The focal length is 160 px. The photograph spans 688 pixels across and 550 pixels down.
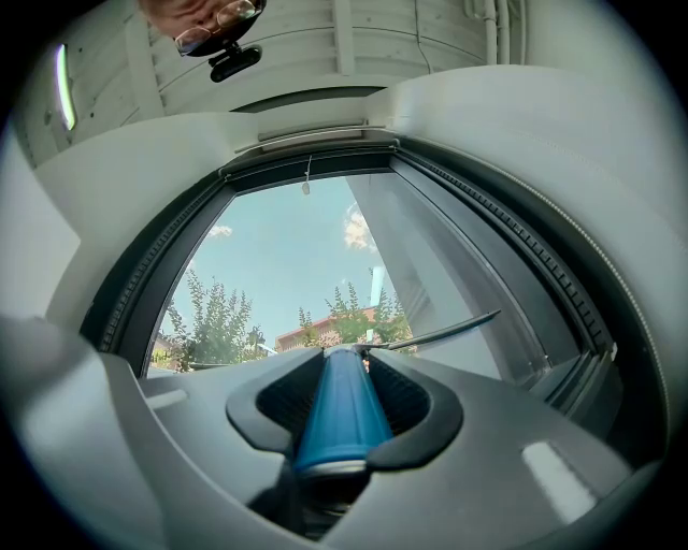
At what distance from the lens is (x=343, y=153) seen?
0.502 meters

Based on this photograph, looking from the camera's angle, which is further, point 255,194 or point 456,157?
point 255,194

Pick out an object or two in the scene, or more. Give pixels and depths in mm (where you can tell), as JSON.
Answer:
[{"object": "blade", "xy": [442, 333]}, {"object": "blue handle", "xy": [339, 408], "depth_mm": 57}]

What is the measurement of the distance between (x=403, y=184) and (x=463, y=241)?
31.7 cm

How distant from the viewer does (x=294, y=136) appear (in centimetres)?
60.5

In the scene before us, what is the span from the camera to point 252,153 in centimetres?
78.2

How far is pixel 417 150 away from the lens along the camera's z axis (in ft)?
1.434

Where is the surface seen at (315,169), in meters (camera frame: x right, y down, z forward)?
(-0.121, -0.375, 0.546)

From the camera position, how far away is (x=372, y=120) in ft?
2.669

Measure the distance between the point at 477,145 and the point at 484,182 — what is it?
0.107 meters

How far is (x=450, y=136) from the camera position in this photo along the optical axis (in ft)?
1.059

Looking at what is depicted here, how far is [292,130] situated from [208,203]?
0.920m

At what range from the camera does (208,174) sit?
432 mm

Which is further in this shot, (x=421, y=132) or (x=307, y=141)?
(x=307, y=141)

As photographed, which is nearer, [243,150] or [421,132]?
[421,132]

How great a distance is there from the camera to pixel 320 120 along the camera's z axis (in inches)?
35.23

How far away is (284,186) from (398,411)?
701 mm

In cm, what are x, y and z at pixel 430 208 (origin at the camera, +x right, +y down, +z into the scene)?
(22.5, -16.5, 40.0)
